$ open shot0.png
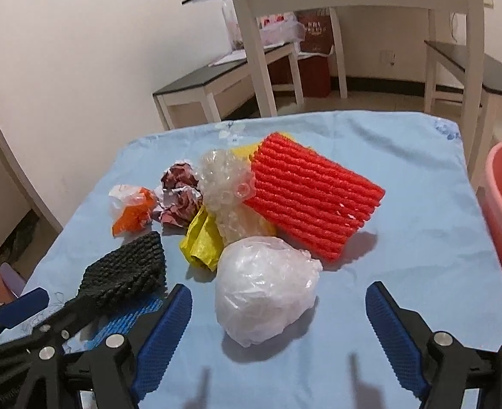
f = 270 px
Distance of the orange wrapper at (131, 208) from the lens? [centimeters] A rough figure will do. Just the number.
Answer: 25
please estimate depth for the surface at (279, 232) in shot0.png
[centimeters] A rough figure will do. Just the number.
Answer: 20
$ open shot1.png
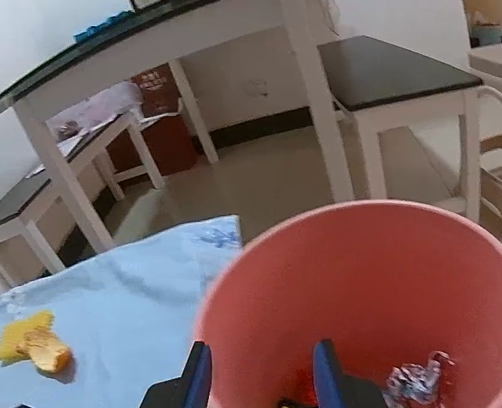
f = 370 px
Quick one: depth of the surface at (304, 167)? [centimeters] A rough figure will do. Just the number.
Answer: 154
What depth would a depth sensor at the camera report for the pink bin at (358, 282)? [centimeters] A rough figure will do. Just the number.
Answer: 32
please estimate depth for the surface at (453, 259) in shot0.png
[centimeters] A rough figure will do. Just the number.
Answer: 15
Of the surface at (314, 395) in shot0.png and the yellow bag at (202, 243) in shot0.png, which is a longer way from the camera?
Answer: yellow bag at (202, 243) in shot0.png
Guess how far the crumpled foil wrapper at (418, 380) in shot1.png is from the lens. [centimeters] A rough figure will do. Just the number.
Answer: 29
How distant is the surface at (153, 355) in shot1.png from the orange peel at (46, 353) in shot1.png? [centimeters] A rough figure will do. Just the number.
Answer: 14
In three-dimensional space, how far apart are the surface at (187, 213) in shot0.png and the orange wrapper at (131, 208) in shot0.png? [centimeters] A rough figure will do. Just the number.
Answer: 7
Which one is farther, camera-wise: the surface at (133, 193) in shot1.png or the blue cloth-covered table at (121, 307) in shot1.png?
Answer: surface at (133, 193) in shot1.png
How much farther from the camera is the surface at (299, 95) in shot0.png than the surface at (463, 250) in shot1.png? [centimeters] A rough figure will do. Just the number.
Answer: 139
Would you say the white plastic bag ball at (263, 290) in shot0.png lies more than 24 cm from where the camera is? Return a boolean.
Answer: False
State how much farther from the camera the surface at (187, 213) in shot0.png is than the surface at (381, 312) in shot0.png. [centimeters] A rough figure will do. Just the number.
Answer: 15
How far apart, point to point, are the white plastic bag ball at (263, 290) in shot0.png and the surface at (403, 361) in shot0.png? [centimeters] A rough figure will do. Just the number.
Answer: 7
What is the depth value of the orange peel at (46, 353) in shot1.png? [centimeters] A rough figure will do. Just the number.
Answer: 32
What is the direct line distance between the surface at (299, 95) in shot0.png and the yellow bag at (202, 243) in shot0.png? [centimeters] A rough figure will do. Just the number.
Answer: 165
